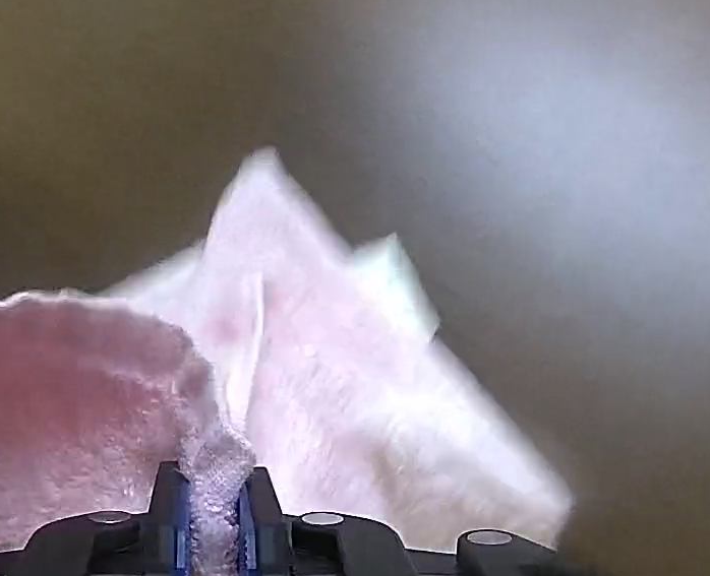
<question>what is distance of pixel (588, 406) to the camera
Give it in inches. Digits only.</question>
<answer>9.4</answer>
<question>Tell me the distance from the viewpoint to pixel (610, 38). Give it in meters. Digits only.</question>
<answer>0.314</answer>
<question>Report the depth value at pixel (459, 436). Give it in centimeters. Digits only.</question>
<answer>22.6</answer>
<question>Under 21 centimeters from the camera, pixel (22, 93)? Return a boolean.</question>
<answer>False</answer>
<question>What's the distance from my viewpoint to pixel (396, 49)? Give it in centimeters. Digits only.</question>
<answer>32.7</answer>
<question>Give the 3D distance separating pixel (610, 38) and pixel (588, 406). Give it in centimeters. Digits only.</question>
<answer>17.0</answer>
